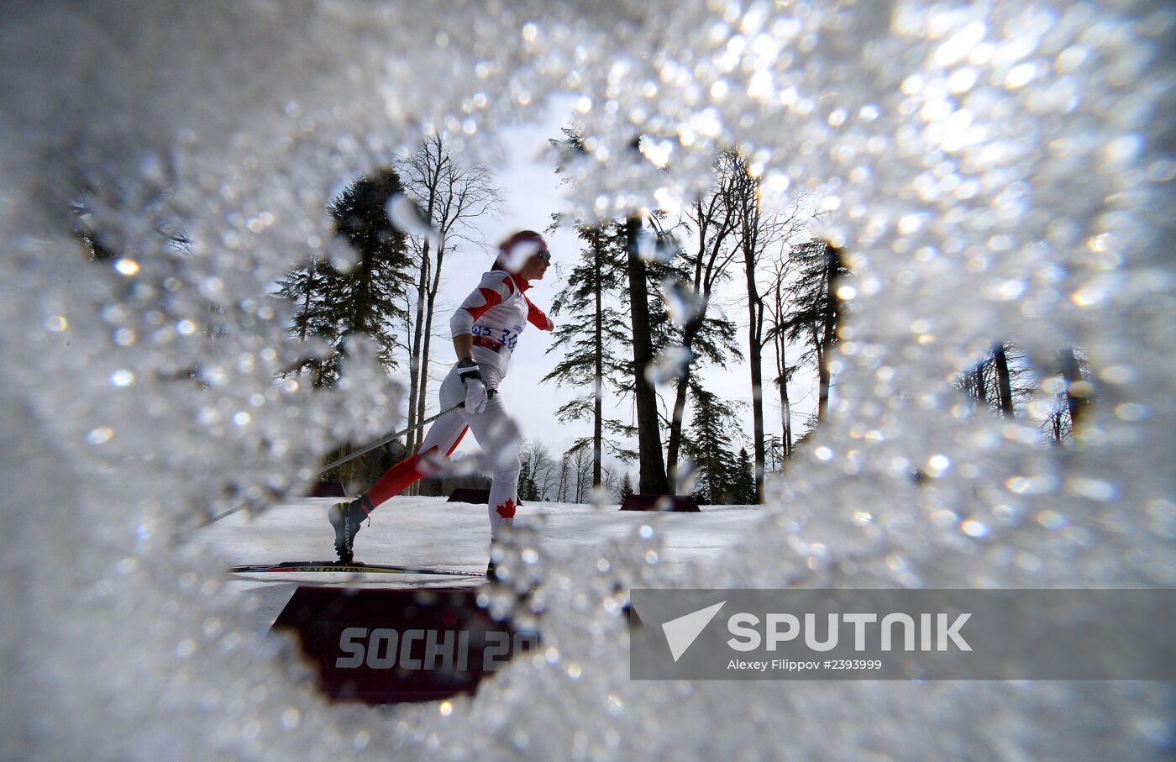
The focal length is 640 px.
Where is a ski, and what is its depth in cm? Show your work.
Pixel: (346, 568)
Endpoints: (231, 568), (485, 573)
Span in the image = √((485 - 231)² + (573 - 568)²) = 254 px
True span ≈ 128.9 cm
Distance = focal length · true span / span in the image = 640 · 128.9 / 254 = 324.8 cm
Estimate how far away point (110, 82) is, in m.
1.255
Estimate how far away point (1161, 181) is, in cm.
103.6
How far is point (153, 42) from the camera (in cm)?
124.6
